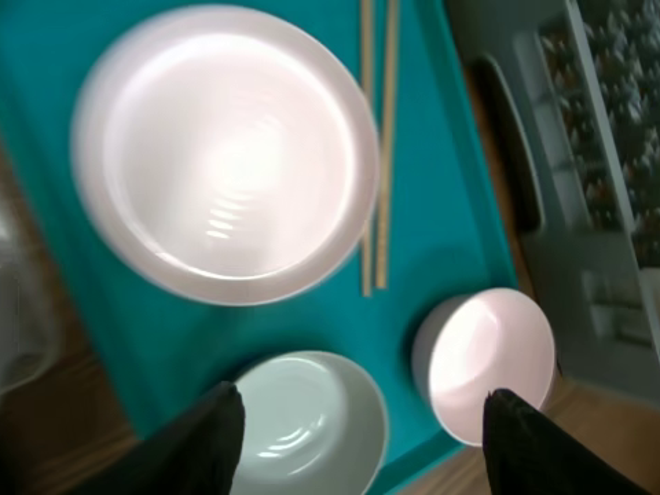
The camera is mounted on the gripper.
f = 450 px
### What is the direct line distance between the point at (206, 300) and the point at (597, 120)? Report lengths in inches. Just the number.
11.0

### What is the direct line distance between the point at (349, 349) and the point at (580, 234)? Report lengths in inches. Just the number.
7.9

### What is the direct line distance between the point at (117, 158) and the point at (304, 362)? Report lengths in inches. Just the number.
7.1

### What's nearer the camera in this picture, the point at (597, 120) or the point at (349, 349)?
point at (597, 120)

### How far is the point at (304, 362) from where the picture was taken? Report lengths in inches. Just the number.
12.8

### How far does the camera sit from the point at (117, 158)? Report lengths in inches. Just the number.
10.9

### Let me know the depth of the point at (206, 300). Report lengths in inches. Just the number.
11.2

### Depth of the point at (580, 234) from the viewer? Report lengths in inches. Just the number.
13.1

